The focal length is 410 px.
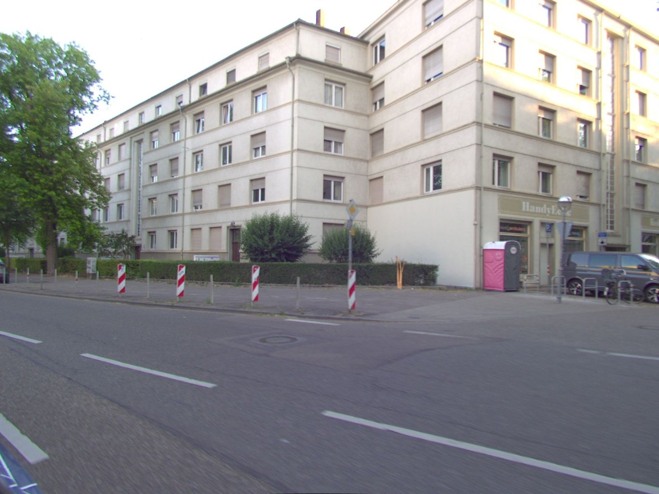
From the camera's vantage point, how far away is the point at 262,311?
35.4 ft

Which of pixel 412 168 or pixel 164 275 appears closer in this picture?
pixel 164 275

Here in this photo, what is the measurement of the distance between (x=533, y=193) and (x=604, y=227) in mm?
6010

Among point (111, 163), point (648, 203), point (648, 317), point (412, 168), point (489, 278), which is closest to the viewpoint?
point (648, 317)

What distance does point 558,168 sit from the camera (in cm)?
2298

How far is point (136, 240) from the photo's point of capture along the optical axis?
130 ft

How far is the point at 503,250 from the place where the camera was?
18.9 meters

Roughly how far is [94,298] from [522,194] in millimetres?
20108

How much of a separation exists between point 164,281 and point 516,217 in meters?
18.4

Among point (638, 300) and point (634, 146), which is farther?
point (634, 146)

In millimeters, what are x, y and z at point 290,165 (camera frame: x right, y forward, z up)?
(-2372, 25244, 4886)

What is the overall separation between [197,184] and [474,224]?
2166 centimetres

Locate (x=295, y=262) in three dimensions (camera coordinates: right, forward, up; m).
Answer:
(-1.58, 18.75, -0.70)

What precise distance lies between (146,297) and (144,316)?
461cm

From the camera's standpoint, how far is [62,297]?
50.9ft

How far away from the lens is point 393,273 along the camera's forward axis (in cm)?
1843

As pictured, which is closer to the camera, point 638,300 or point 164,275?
point 638,300

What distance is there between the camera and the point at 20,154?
2573cm

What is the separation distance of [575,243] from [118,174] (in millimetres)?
41018

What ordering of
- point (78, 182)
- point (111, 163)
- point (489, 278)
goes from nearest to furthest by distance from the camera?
point (489, 278), point (78, 182), point (111, 163)

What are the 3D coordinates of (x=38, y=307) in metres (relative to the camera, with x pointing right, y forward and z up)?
(-9.00, 12.54, -1.82)

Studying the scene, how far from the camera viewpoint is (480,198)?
65.0ft

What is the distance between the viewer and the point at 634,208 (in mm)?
26866
